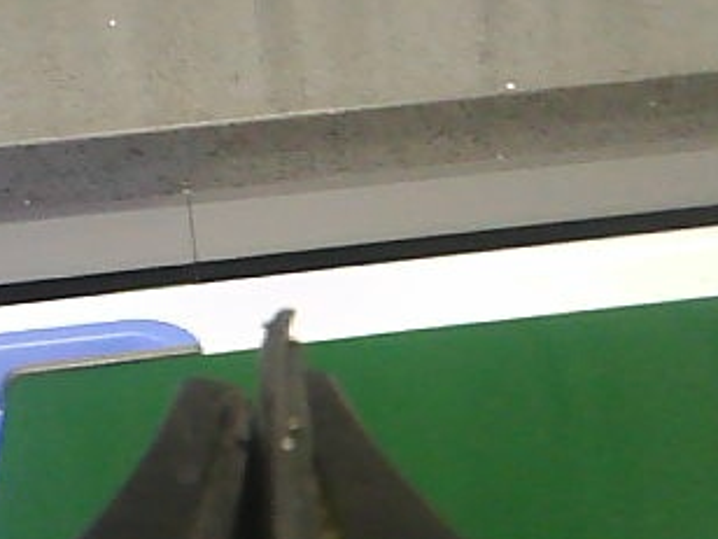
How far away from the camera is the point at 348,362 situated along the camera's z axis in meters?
0.431

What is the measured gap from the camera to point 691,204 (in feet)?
2.076

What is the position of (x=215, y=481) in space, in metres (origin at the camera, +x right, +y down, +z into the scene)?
(-0.011, 0.016, 0.090)

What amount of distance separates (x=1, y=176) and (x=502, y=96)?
254 mm

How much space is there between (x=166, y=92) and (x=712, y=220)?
0.302 m

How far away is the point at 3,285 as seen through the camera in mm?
591

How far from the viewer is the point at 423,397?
41.1 centimetres

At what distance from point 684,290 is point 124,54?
328mm

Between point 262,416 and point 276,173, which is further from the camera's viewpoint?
point 276,173

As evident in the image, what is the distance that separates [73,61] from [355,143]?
0.595 feet

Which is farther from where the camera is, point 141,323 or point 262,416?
point 141,323

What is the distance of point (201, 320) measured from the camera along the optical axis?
57.2cm

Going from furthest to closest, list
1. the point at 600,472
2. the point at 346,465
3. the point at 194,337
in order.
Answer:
the point at 194,337 → the point at 600,472 → the point at 346,465

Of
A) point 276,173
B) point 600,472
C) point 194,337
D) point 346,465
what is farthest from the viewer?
point 276,173

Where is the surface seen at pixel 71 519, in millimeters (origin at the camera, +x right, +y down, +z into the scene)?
(-91, 79, 365)

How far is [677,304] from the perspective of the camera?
0.455 meters

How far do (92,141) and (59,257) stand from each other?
71 mm

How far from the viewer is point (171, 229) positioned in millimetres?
590

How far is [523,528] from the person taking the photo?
35.7cm

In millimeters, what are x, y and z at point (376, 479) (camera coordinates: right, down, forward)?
(1, 16, 91)

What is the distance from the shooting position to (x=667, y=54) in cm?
62.3

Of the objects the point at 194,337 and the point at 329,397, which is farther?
the point at 194,337
